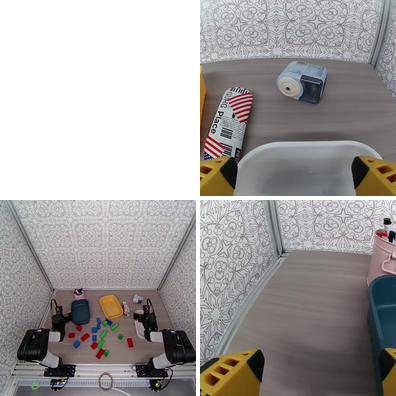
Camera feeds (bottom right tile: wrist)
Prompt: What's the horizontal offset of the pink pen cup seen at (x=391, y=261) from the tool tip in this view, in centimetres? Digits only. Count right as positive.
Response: 12.3

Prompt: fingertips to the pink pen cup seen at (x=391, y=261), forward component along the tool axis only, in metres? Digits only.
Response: 0.140

